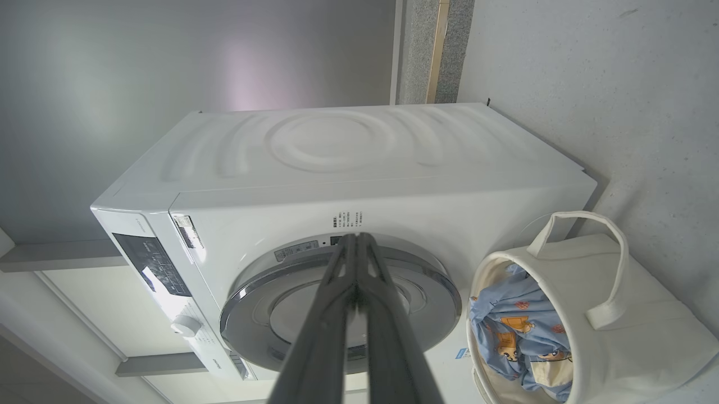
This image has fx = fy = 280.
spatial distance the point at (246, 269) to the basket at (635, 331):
55.7 centimetres
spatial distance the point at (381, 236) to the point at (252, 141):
34.1 centimetres
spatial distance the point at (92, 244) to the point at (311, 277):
166.9 centimetres
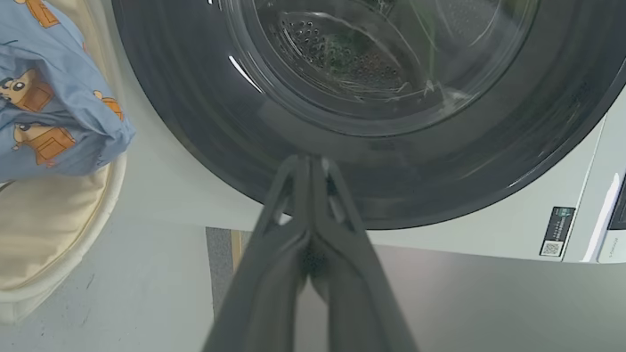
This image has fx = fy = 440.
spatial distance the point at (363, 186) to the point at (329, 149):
5.1 centimetres
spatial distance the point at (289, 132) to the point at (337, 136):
4.9 centimetres
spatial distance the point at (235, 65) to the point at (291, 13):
8.2 centimetres
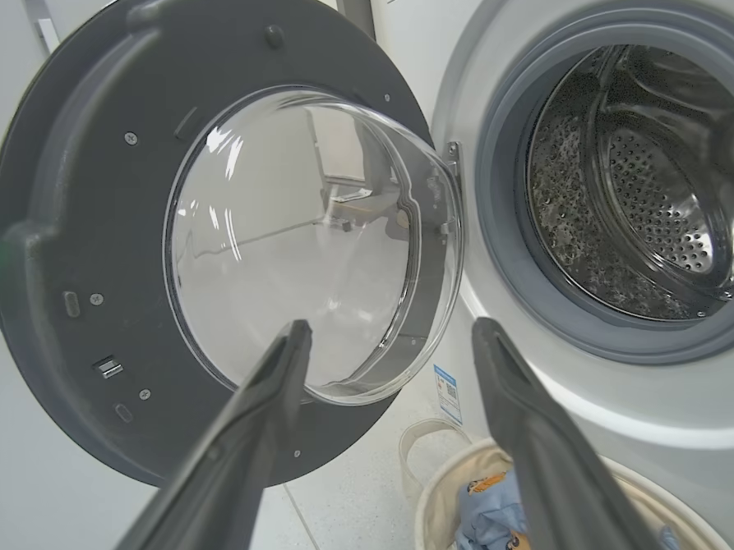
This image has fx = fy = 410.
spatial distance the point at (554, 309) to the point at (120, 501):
84.1 centimetres
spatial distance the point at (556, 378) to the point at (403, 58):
46.5 centimetres
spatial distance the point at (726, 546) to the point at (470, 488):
23.2 centimetres
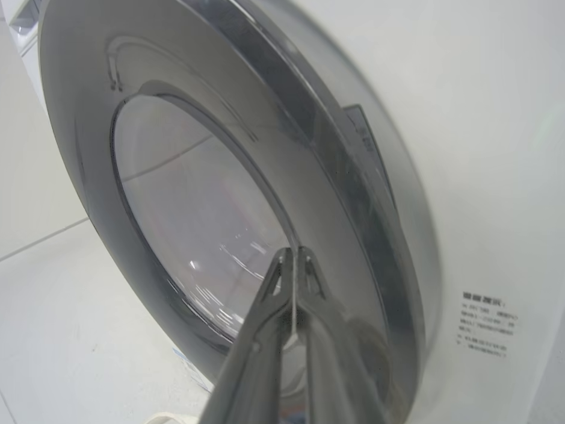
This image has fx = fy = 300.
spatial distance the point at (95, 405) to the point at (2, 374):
46.5 centimetres
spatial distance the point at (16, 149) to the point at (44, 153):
13.3 centimetres
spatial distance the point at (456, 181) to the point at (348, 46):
8.6 centimetres
